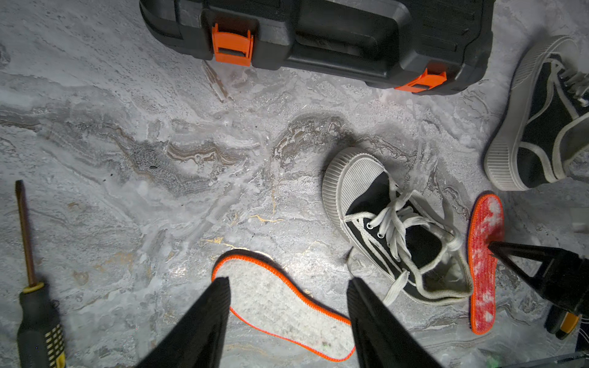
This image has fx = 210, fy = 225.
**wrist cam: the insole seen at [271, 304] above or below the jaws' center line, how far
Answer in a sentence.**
To bring the jaws onto the insole seen at [271, 304] vertically in the wrist view, the gripper should travel 7.2 inches down.

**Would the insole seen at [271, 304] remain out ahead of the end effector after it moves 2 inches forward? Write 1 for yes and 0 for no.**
1

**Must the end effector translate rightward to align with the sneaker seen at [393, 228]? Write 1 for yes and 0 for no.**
1

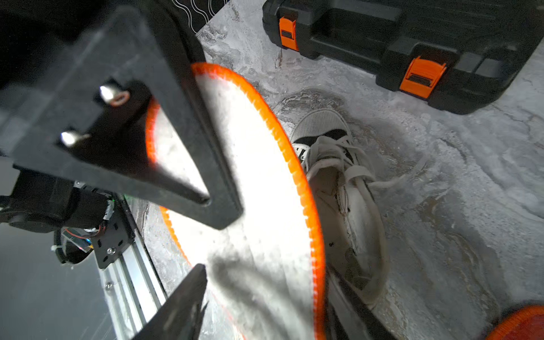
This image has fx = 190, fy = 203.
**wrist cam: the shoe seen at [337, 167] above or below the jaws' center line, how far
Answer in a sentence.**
To bring the jaws onto the shoe vertically in the wrist view, the gripper should travel 0.2 inches up.

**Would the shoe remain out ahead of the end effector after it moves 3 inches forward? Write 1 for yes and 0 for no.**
1

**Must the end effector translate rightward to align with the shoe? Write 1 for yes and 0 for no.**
1

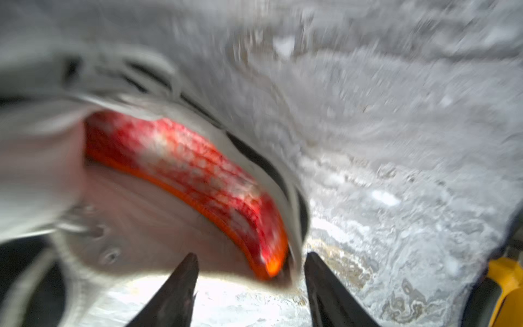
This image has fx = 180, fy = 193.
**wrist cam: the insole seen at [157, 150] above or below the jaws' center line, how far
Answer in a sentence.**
To bring the jaws onto the insole seen at [157, 150] vertically in the wrist view, the gripper should travel 0.7 inches up.

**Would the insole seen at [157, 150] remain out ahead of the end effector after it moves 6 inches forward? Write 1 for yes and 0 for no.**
0

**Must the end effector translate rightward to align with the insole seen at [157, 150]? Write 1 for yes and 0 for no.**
0

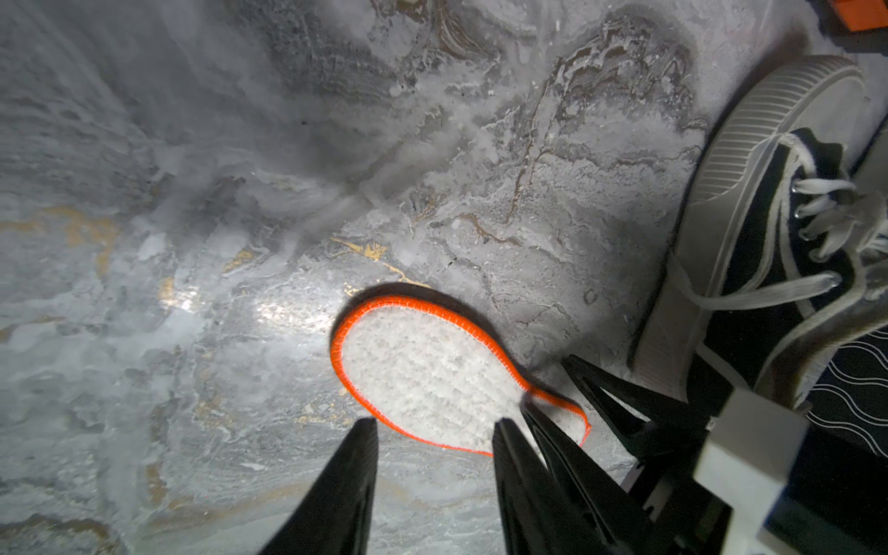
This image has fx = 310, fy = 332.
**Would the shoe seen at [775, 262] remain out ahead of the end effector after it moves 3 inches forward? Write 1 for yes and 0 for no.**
1

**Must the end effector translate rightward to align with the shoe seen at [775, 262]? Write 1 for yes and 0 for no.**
1

